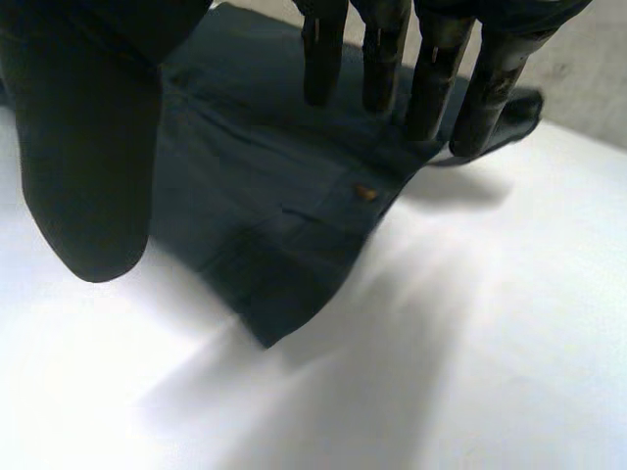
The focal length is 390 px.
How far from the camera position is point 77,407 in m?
0.161

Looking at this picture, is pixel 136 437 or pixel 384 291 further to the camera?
pixel 384 291

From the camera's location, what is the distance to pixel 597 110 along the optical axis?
1.866ft

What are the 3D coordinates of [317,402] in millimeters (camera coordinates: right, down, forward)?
(4, 79, 177)

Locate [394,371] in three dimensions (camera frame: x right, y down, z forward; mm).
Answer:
(42, 70, 192)

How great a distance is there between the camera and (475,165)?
15.76 inches

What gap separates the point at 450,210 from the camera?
0.316 meters

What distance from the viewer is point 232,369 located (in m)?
0.181

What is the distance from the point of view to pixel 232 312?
0.659 feet

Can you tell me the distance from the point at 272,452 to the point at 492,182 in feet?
1.060

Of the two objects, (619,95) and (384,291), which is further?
(619,95)

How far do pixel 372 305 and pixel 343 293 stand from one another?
18mm

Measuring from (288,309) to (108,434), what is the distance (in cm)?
9.6

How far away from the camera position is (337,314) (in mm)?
211

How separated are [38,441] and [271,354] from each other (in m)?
0.099

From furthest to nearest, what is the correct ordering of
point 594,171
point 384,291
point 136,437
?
point 594,171 → point 384,291 → point 136,437

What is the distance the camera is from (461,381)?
0.194m

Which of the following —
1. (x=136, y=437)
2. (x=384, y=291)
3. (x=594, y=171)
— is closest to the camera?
(x=136, y=437)

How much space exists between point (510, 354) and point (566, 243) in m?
0.154

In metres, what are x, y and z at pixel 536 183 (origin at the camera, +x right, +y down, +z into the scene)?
(0.234, -0.050, 0.396)

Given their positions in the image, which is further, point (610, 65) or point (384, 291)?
point (610, 65)

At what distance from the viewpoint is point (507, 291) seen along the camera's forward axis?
0.251 meters

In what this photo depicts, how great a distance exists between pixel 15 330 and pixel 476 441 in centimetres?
22.0
